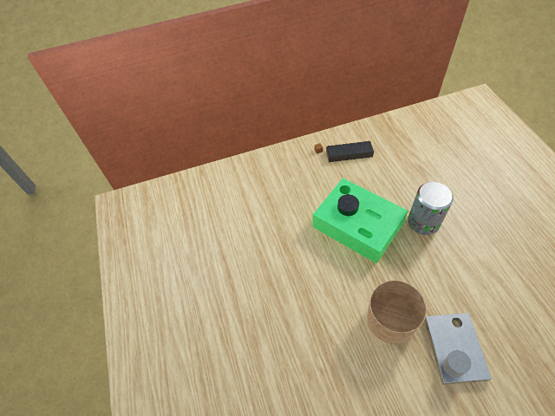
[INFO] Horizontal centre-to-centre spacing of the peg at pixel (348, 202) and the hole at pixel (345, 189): 51 millimeters
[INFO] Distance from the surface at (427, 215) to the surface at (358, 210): 146 millimeters
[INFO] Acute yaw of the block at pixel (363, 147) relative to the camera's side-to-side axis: 6°
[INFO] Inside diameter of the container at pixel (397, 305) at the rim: 100 millimeters
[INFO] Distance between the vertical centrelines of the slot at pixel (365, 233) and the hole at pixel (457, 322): 247 millimeters
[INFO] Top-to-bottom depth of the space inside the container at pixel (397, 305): 72 millimeters
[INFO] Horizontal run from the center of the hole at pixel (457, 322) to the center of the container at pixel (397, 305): 124 millimeters
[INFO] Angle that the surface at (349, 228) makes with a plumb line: 89°
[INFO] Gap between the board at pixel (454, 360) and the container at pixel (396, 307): 16 millimeters
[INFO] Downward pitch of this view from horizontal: 55°
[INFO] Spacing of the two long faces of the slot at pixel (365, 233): 17 millimeters
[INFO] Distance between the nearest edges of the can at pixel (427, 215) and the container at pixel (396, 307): 168 millimeters
